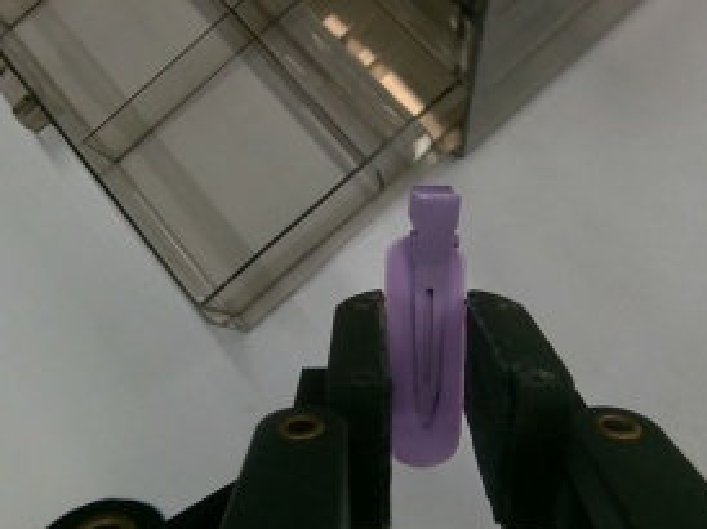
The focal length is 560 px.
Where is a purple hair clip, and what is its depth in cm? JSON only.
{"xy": [424, 349], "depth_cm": 9.8}
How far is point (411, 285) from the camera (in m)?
0.097
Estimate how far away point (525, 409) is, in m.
0.074
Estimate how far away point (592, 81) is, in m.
0.184
